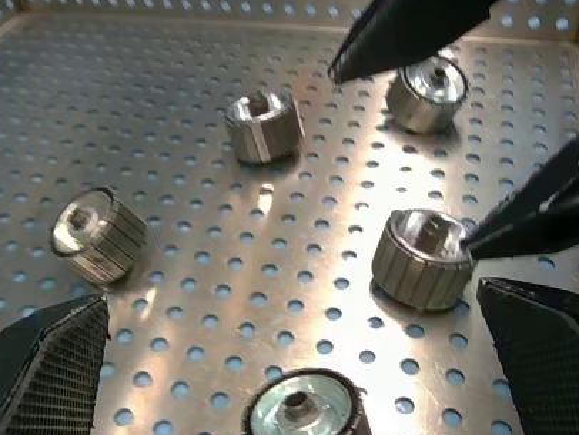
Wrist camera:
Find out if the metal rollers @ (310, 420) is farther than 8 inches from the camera no
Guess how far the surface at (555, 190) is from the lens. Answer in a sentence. It's about 4.4 inches away.
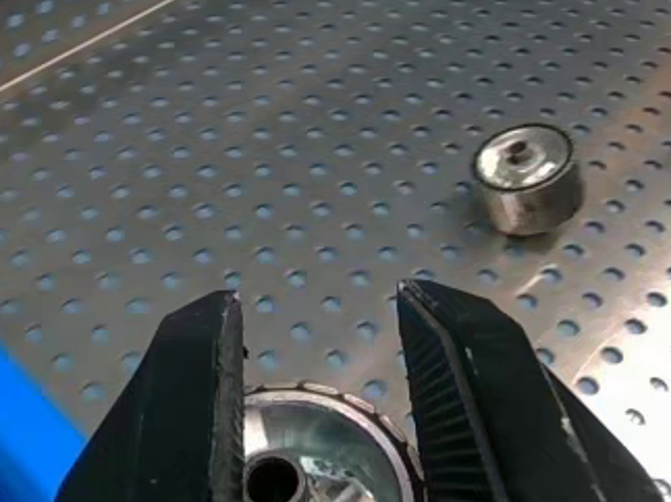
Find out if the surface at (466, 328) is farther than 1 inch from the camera yes
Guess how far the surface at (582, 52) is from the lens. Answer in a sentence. It's about 14.8 inches away.
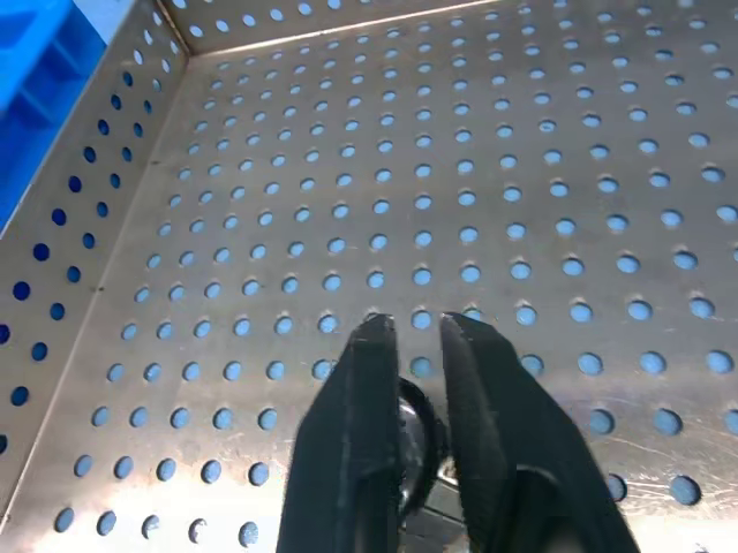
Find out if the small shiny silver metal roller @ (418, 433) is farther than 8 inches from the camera no
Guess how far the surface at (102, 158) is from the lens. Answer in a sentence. It's about 7.7 inches away.
